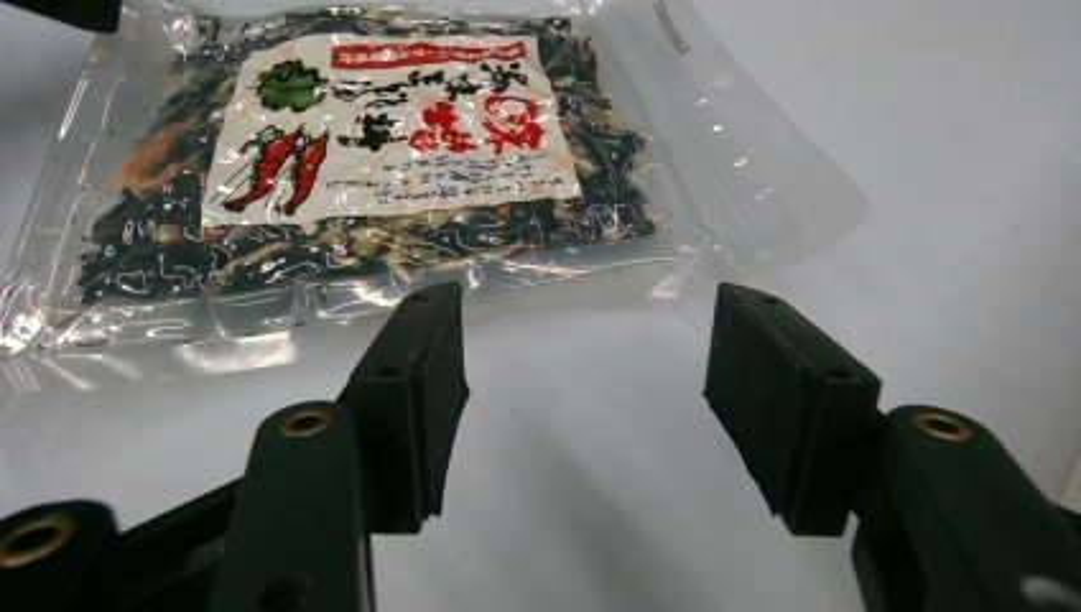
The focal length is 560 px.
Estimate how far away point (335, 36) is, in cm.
22.9
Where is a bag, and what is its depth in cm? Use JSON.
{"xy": [383, 154], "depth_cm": 18.7}
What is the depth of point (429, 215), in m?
0.172
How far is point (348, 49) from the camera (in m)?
0.224
